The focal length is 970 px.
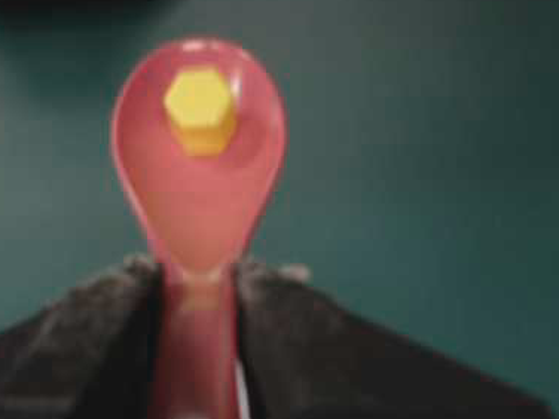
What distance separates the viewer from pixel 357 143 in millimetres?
496

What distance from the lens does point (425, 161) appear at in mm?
488

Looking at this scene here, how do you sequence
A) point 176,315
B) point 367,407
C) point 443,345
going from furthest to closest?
point 443,345 > point 176,315 > point 367,407

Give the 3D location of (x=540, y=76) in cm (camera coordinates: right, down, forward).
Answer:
(13.9, -7.1, 53.3)

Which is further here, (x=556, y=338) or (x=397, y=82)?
(x=397, y=82)

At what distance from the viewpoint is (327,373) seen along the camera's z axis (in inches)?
4.06

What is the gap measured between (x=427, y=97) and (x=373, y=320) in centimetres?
14.9

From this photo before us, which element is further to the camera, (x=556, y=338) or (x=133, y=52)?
(x=133, y=52)

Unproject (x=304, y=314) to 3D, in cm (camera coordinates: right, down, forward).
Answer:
(0.3, 1.3, 12.2)

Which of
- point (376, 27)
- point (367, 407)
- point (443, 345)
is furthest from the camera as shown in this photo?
point (376, 27)

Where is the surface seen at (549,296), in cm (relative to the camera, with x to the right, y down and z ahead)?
(11.8, 3.8, 43.2)

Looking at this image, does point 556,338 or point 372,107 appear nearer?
point 556,338

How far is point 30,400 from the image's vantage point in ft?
0.279

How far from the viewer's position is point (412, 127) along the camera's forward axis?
504 millimetres

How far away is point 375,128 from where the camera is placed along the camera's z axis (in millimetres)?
503

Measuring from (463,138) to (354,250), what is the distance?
0.094m

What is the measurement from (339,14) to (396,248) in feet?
0.580

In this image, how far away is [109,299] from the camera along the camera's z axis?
0.398 ft

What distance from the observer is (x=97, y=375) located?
9.4 cm

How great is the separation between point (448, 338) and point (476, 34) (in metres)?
0.211

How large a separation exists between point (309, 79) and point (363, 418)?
44.6 cm

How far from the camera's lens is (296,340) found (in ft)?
0.365

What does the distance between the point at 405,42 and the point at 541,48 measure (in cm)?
7.5
